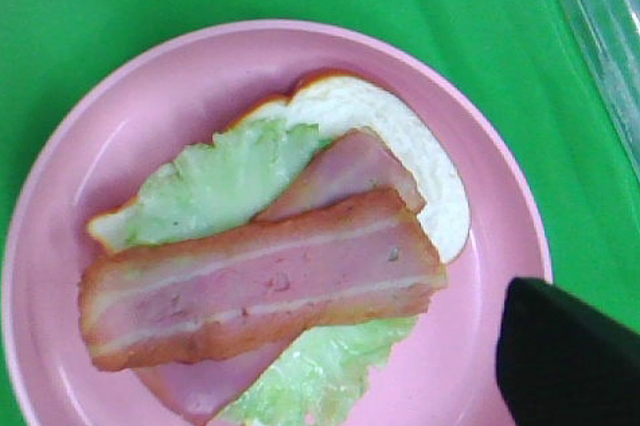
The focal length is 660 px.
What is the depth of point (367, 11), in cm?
29.4
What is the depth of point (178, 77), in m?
0.266
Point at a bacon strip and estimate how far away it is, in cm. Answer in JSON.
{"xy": [356, 261], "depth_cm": 25.2}
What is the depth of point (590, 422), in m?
0.095
